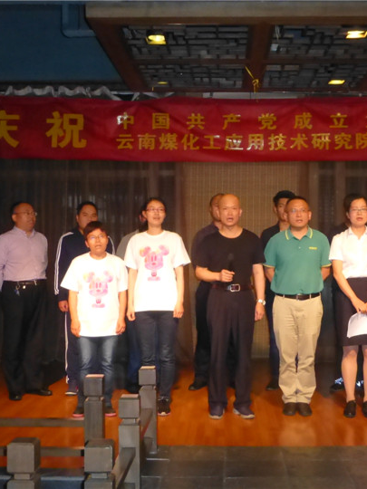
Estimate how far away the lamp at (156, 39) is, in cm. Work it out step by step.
Edge pixels: (145, 38), (166, 38)
Actual span ≈ 16.7 cm
Apparent span = 166 − 145 = 21 px
Focal length ≈ 730 px
Depth = focal length × actual span ÷ apparent span = 730 × 16.7 ÷ 21 = 580.5 cm
